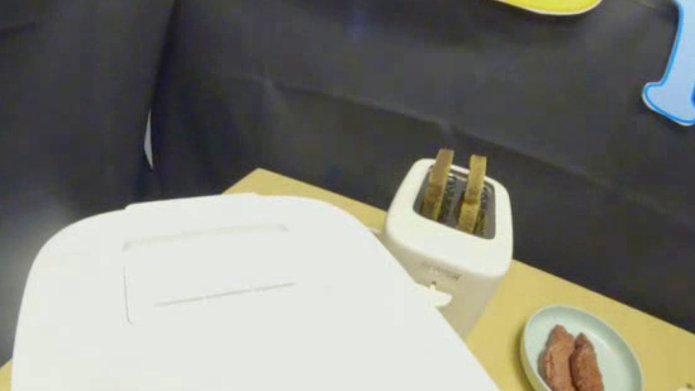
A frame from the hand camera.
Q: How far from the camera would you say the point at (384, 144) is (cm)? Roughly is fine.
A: approx. 76cm
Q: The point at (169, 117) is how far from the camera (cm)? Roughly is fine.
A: approx. 86cm
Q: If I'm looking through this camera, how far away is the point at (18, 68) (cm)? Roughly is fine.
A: approx. 50cm
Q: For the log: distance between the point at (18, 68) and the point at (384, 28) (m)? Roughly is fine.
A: approx. 0.64m
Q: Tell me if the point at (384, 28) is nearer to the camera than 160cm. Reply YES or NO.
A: YES
